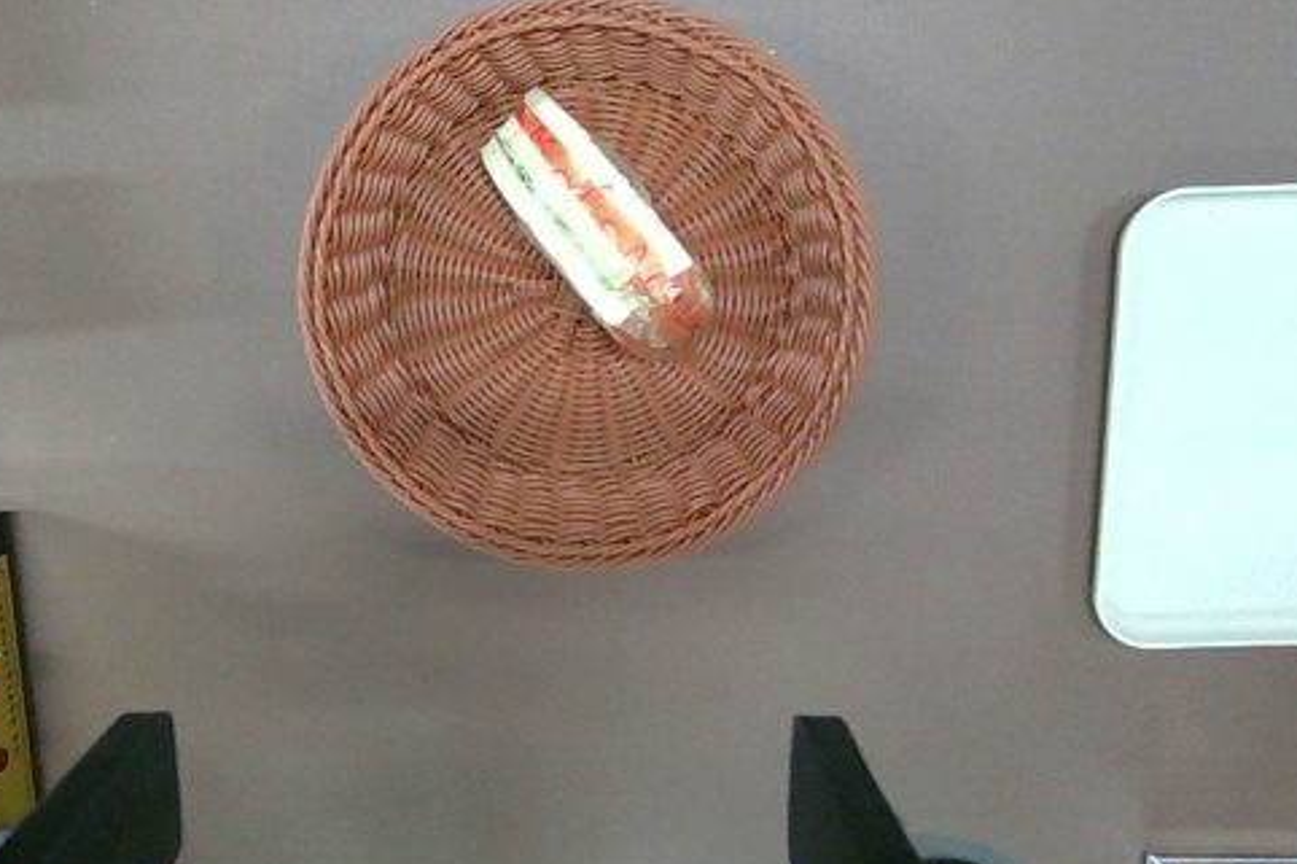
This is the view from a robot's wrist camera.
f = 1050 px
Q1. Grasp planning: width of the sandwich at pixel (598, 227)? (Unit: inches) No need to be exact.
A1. 2

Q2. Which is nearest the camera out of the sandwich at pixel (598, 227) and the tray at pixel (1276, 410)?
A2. sandwich

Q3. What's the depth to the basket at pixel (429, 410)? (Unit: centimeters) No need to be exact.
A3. 58

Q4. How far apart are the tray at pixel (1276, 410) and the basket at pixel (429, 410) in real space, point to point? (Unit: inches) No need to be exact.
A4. 19

